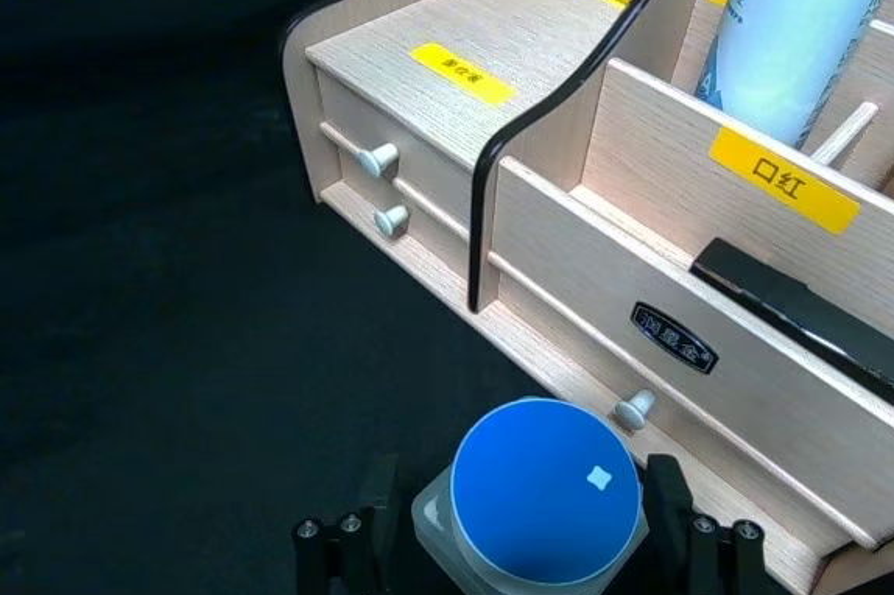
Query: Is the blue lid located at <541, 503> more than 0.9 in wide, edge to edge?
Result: Yes
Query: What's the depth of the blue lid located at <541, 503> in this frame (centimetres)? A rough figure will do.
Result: 17 cm
